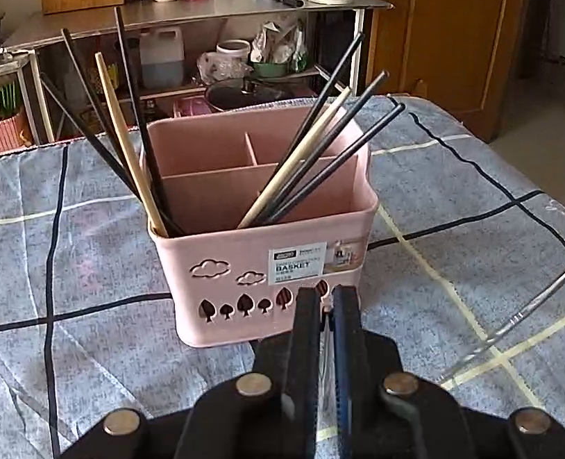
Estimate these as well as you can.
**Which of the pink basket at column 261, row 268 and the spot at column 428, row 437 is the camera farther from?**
That's the pink basket at column 261, row 268.

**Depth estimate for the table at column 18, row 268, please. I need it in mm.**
Approximately 358 millimeters.

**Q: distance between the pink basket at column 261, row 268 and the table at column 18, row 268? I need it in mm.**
I'd say 257 millimeters.

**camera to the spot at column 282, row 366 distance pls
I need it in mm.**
It's roughly 90 millimeters from the lens.

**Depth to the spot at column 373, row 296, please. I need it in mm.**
The depth is 349 millimeters.

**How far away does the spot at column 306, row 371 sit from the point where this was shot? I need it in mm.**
Looks like 87 millimeters.

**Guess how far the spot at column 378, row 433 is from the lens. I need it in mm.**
It's roughly 73 millimeters from the lens.

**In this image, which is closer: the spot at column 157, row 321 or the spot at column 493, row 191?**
Closer: the spot at column 157, row 321

